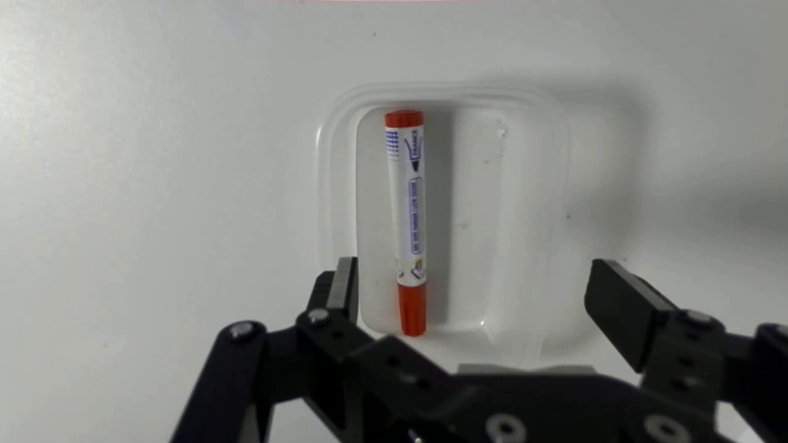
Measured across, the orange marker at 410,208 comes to 18 mm.
